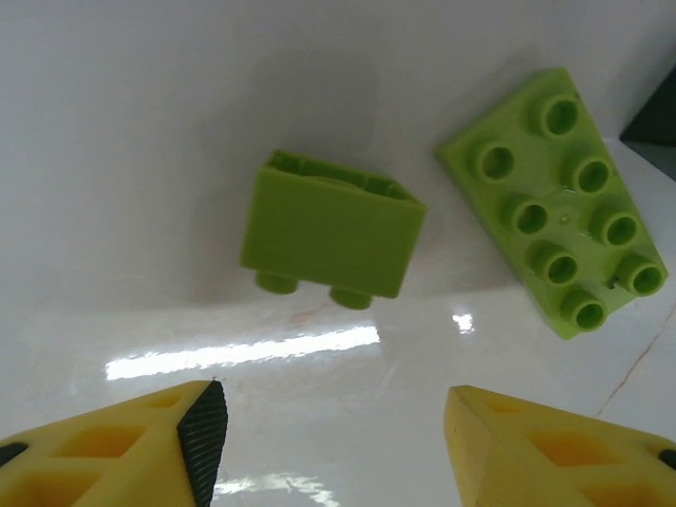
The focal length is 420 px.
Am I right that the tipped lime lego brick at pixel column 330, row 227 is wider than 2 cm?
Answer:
yes
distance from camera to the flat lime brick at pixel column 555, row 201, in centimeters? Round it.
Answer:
Looks like 10 cm.
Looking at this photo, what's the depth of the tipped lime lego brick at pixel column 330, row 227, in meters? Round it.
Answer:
Approximately 0.08 m.
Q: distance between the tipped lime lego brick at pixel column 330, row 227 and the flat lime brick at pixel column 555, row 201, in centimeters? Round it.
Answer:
6 cm or so.
